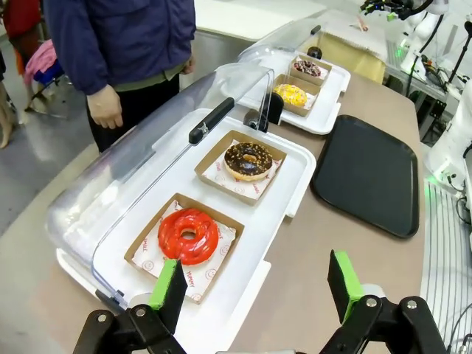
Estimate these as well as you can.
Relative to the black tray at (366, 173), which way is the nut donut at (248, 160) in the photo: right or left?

left

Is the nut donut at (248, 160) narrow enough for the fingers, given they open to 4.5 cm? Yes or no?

No

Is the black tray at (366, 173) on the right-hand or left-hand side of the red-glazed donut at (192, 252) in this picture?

right

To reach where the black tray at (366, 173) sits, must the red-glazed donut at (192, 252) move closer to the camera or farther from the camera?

farther

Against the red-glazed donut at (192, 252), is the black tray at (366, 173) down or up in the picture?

up

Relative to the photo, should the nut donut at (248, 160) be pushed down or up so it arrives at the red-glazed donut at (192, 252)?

down

